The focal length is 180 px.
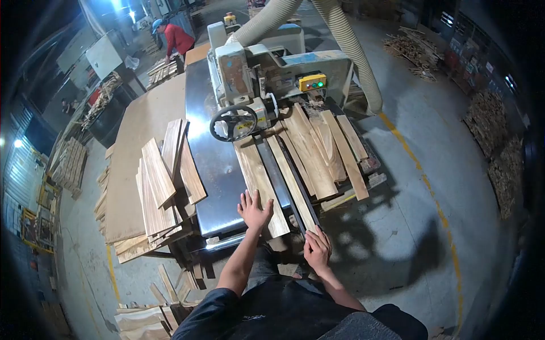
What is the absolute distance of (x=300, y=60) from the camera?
71.7 centimetres

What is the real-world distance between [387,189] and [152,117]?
7.407 feet

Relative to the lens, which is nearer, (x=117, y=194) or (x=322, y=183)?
(x=322, y=183)

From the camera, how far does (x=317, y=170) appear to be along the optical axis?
0.72m

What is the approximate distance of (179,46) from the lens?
1959 mm

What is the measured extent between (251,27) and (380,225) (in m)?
1.81

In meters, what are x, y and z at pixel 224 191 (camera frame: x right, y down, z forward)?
(-0.197, 0.092, 0.752)

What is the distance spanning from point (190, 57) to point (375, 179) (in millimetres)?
2179

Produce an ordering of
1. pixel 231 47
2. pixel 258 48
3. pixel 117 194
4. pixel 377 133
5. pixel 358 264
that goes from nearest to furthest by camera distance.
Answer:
pixel 231 47
pixel 258 48
pixel 117 194
pixel 358 264
pixel 377 133

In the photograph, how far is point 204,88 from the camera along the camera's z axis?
114.5 cm

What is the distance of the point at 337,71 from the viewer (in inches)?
34.00

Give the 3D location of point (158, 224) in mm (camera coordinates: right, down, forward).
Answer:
(-498, 243, 643)

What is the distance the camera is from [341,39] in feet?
2.29

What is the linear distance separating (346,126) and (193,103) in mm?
981

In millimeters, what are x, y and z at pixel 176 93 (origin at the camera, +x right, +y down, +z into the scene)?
(-778, -649, 1211)

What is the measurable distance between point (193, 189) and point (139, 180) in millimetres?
389

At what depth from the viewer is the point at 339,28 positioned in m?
0.64

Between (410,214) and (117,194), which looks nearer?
(117,194)

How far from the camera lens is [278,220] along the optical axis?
668 mm

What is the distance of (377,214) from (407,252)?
59.1 cm

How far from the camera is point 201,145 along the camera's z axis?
2.927 feet

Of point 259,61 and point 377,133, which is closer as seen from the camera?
point 259,61

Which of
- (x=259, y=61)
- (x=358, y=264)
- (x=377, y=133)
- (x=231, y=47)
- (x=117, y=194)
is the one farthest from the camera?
(x=377, y=133)
